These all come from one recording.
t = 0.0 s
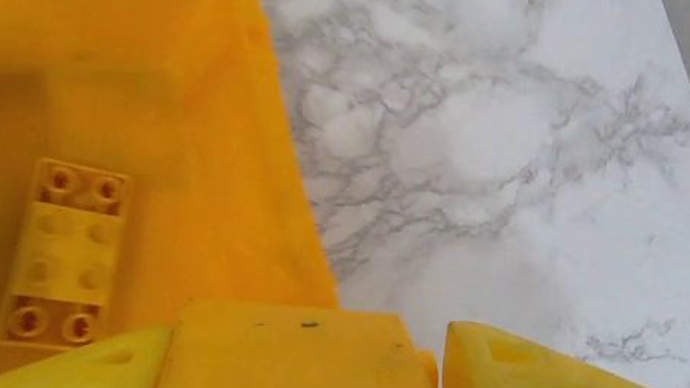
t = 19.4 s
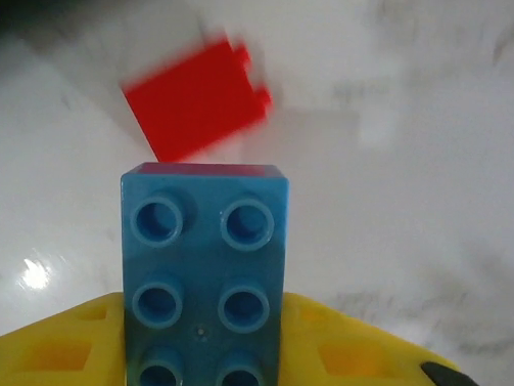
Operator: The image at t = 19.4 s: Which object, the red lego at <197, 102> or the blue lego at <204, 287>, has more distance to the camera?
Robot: red lego
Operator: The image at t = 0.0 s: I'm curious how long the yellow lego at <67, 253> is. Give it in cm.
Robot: 6
